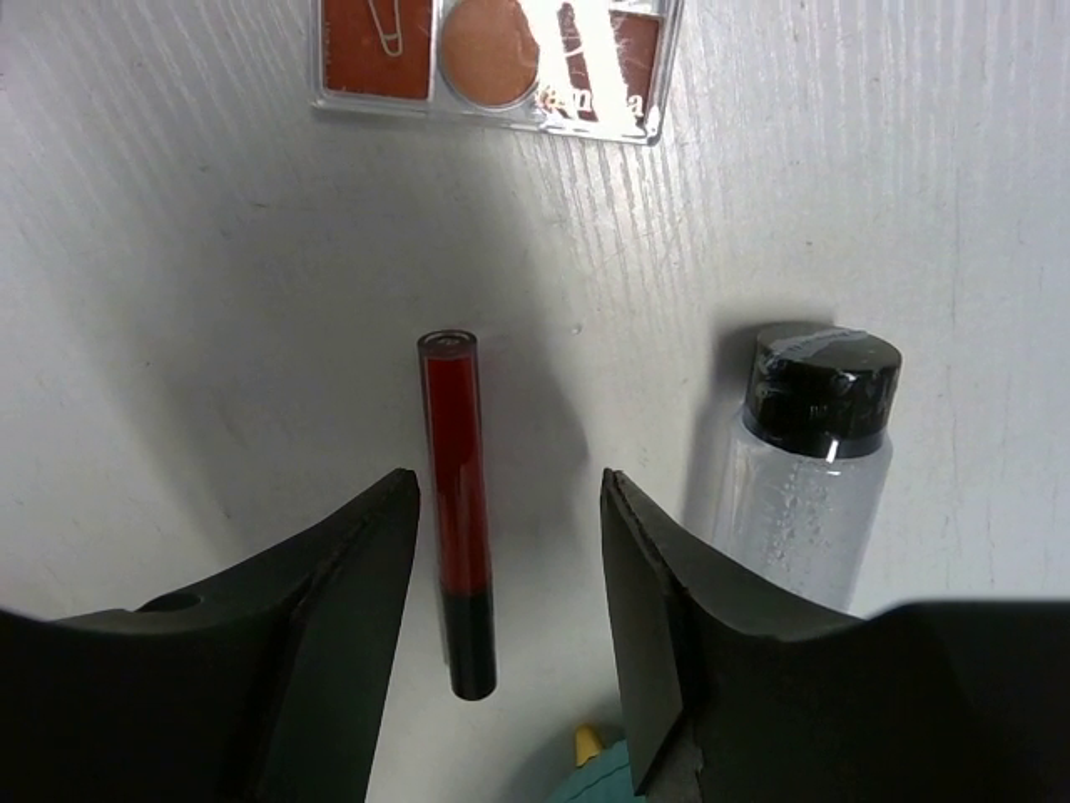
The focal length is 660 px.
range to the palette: 0.122 m
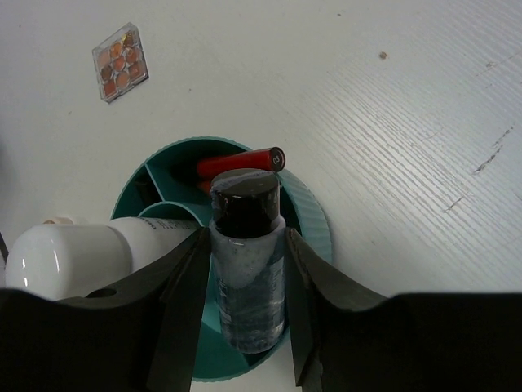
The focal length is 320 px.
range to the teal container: 0.213 m
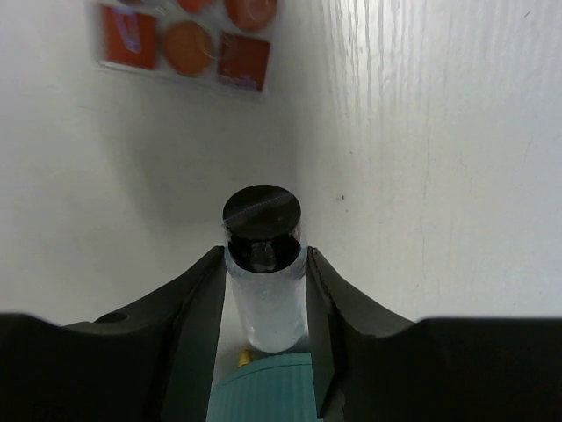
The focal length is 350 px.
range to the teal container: 0.202 m
